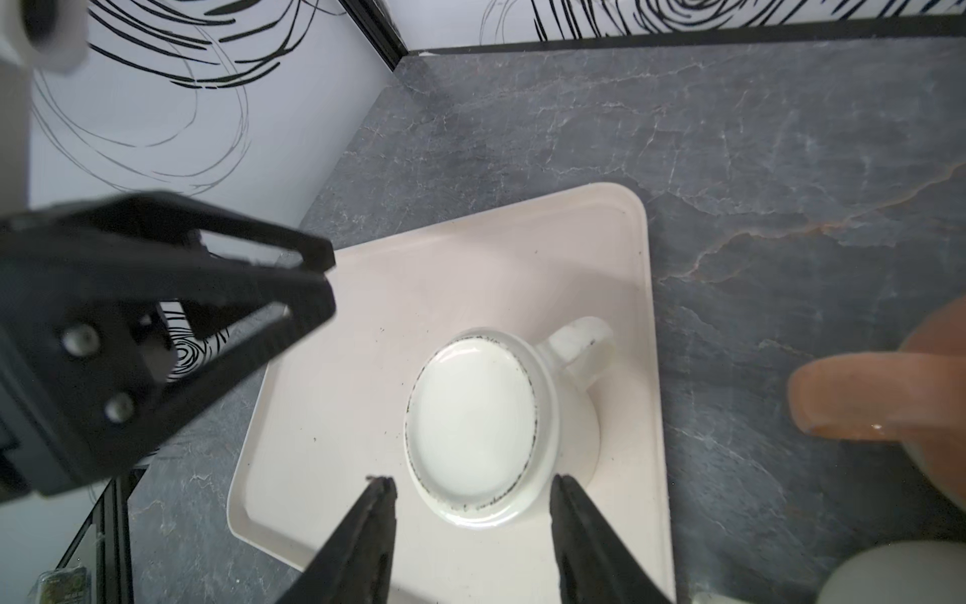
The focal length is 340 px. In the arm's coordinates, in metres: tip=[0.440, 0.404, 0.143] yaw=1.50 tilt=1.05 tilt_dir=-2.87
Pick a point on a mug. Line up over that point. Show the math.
Mug: pixel (501, 426)
Spot straight below the gripper: (528, 491)
Offset right in the picture ≈ -0.009 m
Offset up in the picture ≈ 0.022 m
Picture right, in the arm's axes = (cos(yaw), sin(yaw)) = (cos(1.50), sin(1.50)) = (0.071, 0.997)
Picture up, in the arm's axes = (-sin(yaw), cos(yaw)) = (-0.997, 0.071)
Move = offset right * picture right + offset up * picture up = -0.009 * (0.071, 0.997) + 0.022 * (-0.997, 0.071) = (-0.023, -0.007) m
Target = tip + move = (0.440, 0.404) + (-0.023, -0.007) = (0.417, 0.397) m
Length of the move = sqrt((-0.023)^2 + (-0.007)^2) = 0.024 m
Lined up to begin with (within 0.02 m)? 0.024 >= 0.02, so no
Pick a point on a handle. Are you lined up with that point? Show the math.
Handle: pixel (578, 351)
Spot straight below the gripper: (528, 491)
Offset right in the picture ≈ 0.023 m
Offset up in the picture ≈ 0.053 m
Picture right, in the arm's axes = (cos(yaw), sin(yaw)) = (cos(1.50), sin(1.50)) = (0.071, 0.997)
Picture up, in the arm's axes = (-sin(yaw), cos(yaw)) = (-0.997, 0.071)
Move = offset right * picture right + offset up * picture up = 0.023 * (0.071, 0.997) + 0.053 * (-0.997, 0.071) = (-0.051, 0.027) m
Target = tip + move = (0.440, 0.404) + (-0.051, 0.027) = (0.389, 0.431) m
Length of the move = sqrt((-0.051)^2 + 0.027^2) = 0.058 m
Lined up (within 0.02 m)? 0.058 >= 0.02, so no
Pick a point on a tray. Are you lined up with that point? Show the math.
Tray: pixel (521, 267)
Spot straight below the gripper: (528, 491)
Offset right in the picture ≈ -0.022 m
Offset up in the picture ≈ 0.144 m
Picture right, in the arm's axes = (cos(yaw), sin(yaw)) = (cos(1.50), sin(1.50)) = (0.071, 0.997)
Picture up, in the arm's axes = (-sin(yaw), cos(yaw)) = (-0.997, 0.071)
Move = offset right * picture right + offset up * picture up = -0.022 * (0.071, 0.997) + 0.144 * (-0.997, 0.071) = (-0.145, -0.012) m
Target = tip + move = (0.440, 0.404) + (-0.145, -0.012) = (0.295, 0.392) m
Length of the move = sqrt((-0.145)^2 + (-0.012)^2) = 0.145 m
Lined up (within 0.02 m)? 0.145 >= 0.02, so no
